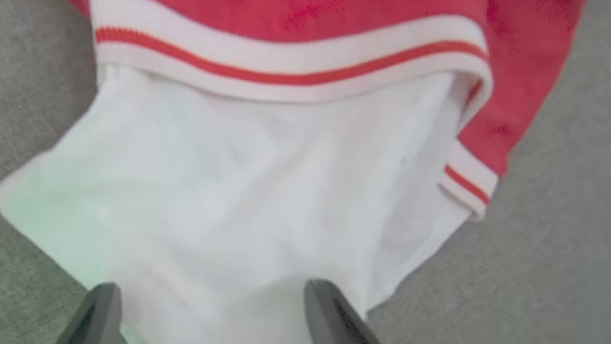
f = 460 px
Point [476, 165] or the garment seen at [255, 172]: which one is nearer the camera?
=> garment seen at [255, 172]
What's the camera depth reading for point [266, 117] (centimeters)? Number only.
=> 12.7
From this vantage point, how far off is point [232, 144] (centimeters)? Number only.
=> 12.3
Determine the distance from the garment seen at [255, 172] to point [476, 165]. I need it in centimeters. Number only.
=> 8.5
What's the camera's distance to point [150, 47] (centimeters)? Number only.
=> 11.6
